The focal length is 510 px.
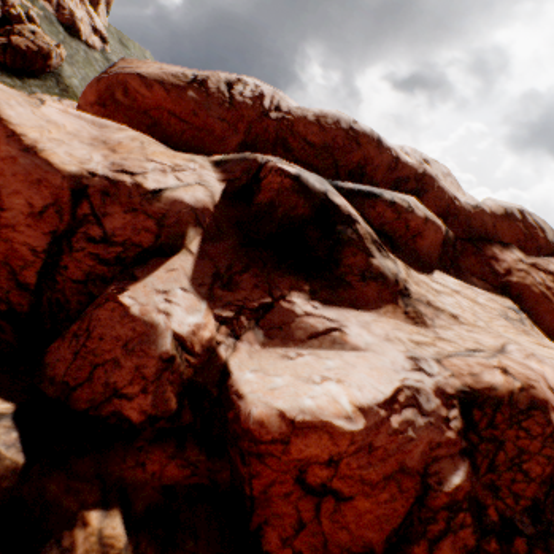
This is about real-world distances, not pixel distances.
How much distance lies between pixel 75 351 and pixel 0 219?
20.6 ft

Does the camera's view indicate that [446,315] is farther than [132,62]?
No

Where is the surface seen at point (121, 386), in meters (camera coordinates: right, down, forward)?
(-4.62, 3.24, 15.43)

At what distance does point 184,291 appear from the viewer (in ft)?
58.1

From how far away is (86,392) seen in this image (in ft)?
51.7

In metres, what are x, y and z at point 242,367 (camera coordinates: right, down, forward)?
(-1.11, 2.92, 16.69)

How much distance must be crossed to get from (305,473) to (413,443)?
329cm

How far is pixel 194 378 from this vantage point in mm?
16434

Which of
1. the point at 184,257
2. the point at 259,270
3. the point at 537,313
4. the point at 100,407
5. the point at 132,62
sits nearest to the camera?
the point at 100,407

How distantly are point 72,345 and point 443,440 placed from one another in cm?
1201

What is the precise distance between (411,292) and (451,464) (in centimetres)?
816

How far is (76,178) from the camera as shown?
19.5m

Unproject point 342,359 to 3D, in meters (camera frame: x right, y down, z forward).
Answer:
(2.23, 2.76, 17.22)

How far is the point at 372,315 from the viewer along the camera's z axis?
20229mm

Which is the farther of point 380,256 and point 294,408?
point 380,256

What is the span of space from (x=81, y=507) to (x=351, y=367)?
8.59 meters

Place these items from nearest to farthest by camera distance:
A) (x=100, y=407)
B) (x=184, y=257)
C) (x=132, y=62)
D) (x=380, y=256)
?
(x=100, y=407), (x=184, y=257), (x=380, y=256), (x=132, y=62)

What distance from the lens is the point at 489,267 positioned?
28742 mm

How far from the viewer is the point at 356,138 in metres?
27.9

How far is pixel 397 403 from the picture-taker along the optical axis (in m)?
15.1

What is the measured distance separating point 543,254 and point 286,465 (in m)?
24.8

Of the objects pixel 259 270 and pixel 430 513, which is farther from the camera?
pixel 259 270

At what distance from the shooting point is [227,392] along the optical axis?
15.9 meters
